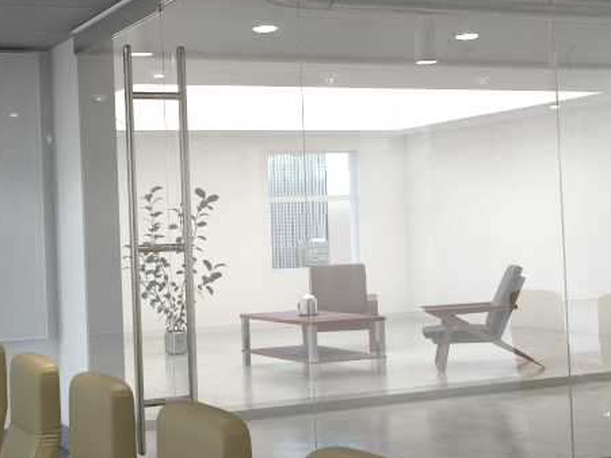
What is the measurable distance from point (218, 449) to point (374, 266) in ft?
9.64

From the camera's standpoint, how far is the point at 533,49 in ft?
14.6

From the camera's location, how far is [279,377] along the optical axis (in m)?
6.46

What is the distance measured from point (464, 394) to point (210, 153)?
2.83m

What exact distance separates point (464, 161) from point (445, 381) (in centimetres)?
92

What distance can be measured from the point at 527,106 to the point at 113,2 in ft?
15.6

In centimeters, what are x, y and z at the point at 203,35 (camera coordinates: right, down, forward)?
(-62, -117, 725)

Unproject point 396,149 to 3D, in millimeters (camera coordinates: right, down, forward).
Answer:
(399, -350, 5314)

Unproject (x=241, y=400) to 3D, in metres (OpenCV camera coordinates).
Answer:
(-0.37, 0.98, 6.92)

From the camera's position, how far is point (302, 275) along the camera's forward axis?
6.17m

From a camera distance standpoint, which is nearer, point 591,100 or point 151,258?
point 591,100

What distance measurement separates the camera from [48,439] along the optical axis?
4.06 metres

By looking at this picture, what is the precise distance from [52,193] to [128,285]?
2.24m

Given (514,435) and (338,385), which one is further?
(338,385)

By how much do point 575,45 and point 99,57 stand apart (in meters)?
5.55

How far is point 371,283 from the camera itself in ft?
18.2

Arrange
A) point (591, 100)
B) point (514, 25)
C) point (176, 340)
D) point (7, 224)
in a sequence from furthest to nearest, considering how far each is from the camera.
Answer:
point (7, 224)
point (176, 340)
point (514, 25)
point (591, 100)

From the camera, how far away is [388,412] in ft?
17.9

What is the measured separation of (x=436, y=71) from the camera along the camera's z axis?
500cm

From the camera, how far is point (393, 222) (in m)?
5.36

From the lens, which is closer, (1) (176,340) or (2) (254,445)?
(2) (254,445)

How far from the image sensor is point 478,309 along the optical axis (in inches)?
189

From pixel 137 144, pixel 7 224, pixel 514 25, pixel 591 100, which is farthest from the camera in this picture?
pixel 7 224
